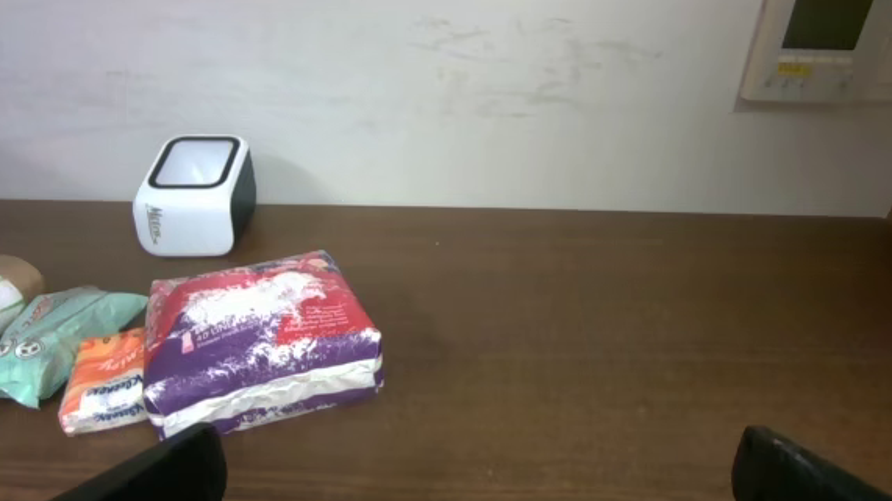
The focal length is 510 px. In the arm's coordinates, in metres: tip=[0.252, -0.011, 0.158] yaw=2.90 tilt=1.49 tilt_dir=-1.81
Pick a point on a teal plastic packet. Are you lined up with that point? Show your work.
Teal plastic packet: pixel (25, 369)
Where the gripper would land if it went straight down: below the picture
Gap right in the picture ≈ -0.267 m
Gap up in the picture ≈ 0.165 m
Picture right, in the arm's axes = (cos(yaw), sin(yaw)) = (cos(2.90), sin(2.90)) = (-0.971, 0.239)
Picture up, in the arm's axes = (-sin(yaw), cos(yaw)) = (-0.239, -0.971)
Move = gap right · picture right + gap up · picture up = -0.267 · (-0.971, 0.239) + 0.165 · (-0.239, -0.971) = (0.220, -0.224) m
New position = tip + move = (0.252, -0.011) + (0.220, -0.224) = (0.472, -0.235) m
Distance to move = √(0.220² + (-0.224)²) = 0.314 m
Lined up (within 0.02 m)? 0.314 ≥ 0.02, so no
